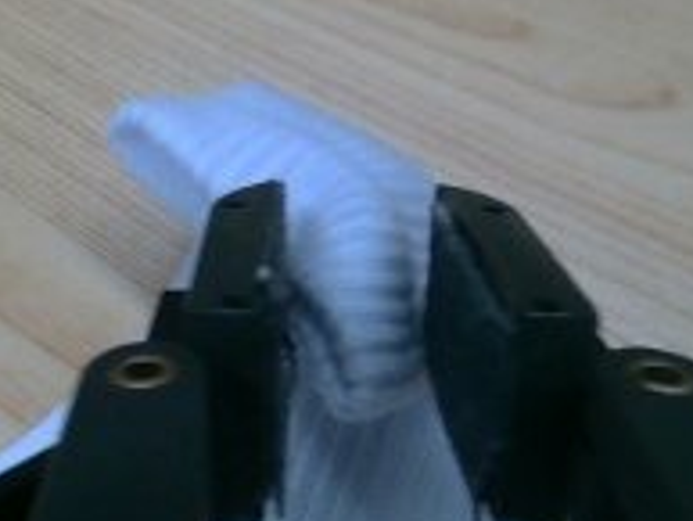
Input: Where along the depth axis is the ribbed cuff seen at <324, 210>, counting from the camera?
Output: about 11.5 cm
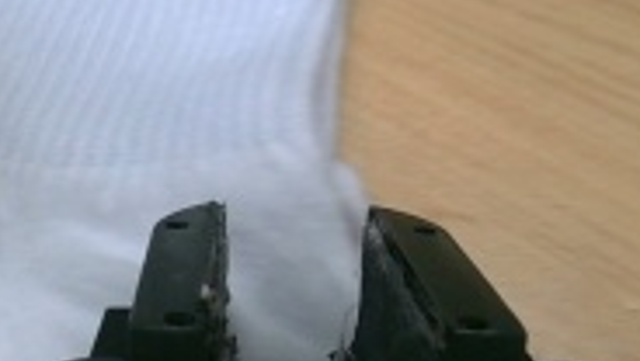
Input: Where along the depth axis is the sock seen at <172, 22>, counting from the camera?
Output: about 15.3 cm
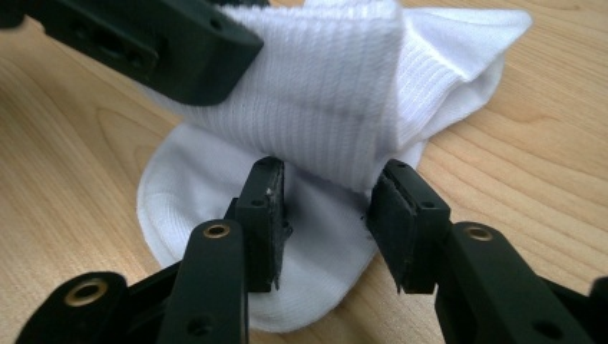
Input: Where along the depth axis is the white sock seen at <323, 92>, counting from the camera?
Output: about 7.0 cm
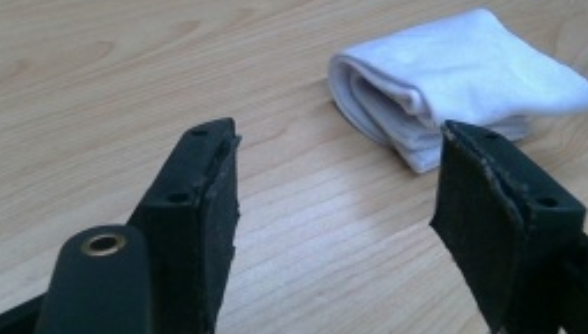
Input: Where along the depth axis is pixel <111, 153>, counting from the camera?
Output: about 21.3 cm
